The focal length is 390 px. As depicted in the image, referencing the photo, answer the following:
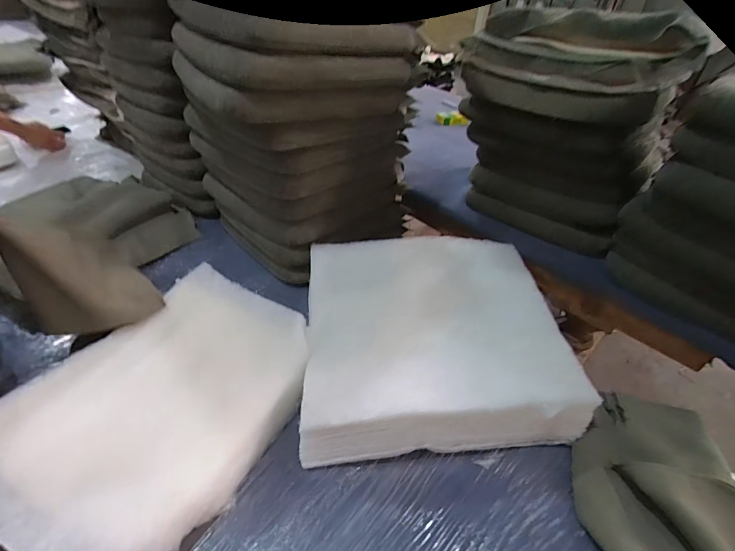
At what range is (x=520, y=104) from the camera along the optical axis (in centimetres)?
90.6

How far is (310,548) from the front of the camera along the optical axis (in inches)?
23.81

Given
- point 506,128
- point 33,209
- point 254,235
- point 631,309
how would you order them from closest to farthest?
point 631,309 → point 506,128 → point 254,235 → point 33,209

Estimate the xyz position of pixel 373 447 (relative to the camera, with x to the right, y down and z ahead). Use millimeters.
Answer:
(12, 308, 689)

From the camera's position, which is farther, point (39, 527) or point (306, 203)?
point (306, 203)

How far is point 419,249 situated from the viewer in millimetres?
1016

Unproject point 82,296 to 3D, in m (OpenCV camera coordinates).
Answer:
(-0.562, 0.042, 0.811)

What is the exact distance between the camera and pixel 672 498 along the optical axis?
61.3 cm

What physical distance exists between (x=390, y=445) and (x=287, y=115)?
0.656 metres

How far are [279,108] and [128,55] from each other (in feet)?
2.122

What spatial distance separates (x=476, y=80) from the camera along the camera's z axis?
926 mm

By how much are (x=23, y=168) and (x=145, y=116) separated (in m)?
0.724

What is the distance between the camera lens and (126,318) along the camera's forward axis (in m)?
0.868

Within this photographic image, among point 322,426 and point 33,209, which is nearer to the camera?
point 322,426

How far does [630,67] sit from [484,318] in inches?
21.81

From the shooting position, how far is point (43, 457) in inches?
24.87

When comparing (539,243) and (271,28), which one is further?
(539,243)

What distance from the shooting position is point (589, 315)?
3.410 feet

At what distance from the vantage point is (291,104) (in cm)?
77.3

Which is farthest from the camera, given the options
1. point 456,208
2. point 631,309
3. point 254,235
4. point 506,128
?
point 456,208

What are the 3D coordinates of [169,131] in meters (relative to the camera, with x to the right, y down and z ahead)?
(-0.553, -0.404, 1.151)

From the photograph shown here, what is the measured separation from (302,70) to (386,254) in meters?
0.461

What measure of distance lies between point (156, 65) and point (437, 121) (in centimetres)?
112.2
